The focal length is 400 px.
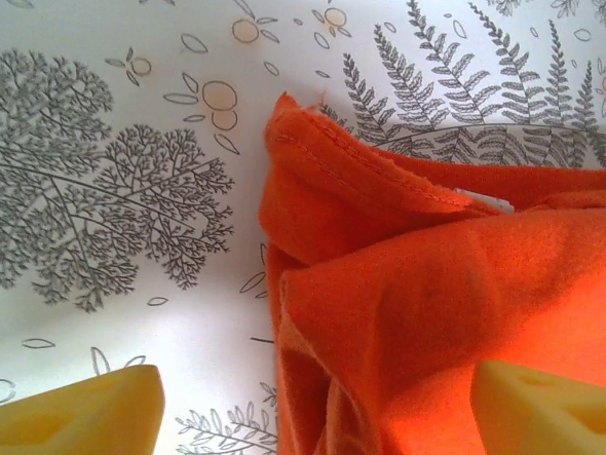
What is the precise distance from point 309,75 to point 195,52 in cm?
3.9

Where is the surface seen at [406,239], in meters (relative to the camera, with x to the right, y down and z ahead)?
(0.025, 0.003, 0.098)

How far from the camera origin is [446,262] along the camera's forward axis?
93 mm

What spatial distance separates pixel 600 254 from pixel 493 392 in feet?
0.16

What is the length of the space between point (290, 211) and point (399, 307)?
3.9 cm

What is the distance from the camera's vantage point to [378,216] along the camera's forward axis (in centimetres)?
10.4

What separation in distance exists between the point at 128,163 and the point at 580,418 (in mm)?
126

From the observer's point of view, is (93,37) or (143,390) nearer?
(143,390)

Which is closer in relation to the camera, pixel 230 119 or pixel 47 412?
pixel 47 412

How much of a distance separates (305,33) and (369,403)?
0.12 m

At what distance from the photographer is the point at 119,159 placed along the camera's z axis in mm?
121

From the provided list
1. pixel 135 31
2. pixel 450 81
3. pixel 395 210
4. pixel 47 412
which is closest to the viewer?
pixel 47 412

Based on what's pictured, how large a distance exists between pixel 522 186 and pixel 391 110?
55 millimetres

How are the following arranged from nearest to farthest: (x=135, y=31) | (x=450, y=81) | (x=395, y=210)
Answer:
(x=395, y=210) → (x=135, y=31) → (x=450, y=81)

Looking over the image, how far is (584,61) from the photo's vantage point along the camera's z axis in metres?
0.18

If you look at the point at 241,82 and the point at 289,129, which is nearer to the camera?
the point at 289,129

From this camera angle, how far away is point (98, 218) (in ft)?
0.39

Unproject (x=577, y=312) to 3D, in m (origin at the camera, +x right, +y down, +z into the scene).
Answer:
(0.069, 0.021, 0.098)

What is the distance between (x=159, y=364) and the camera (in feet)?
0.40

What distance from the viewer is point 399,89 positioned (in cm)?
15.1

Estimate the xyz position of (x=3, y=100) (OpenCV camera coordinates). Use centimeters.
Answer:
(-8.3, -3.5, 11.2)

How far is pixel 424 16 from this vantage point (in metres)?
0.16

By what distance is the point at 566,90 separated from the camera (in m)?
0.18
